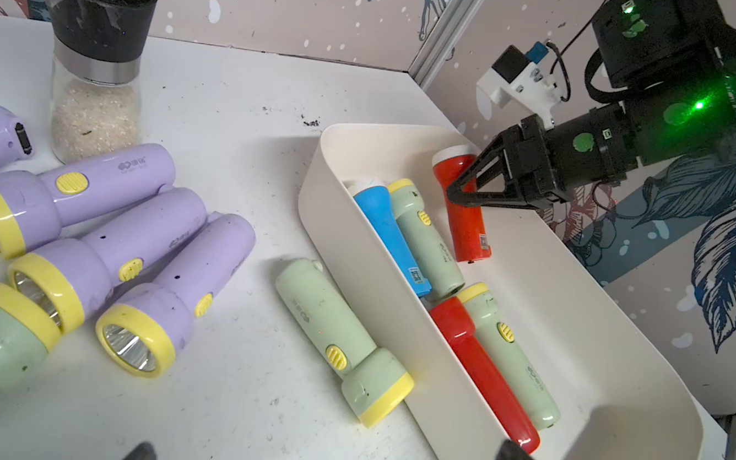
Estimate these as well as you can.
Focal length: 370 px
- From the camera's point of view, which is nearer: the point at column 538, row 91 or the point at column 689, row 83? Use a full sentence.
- The point at column 538, row 91 and the point at column 689, row 83 differ in depth, and the closer of them is the point at column 689, row 83.
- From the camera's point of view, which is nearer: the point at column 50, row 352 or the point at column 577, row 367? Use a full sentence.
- The point at column 50, row 352 and the point at column 577, row 367 differ in depth, and the closer of them is the point at column 50, row 352.
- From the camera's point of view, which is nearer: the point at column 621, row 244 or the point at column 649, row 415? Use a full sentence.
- The point at column 621, row 244 and the point at column 649, row 415 differ in depth, and the closer of them is the point at column 649, row 415.
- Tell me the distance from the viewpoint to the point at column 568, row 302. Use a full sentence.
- The distance between the lens and the point at column 568, row 302 is 428 mm.
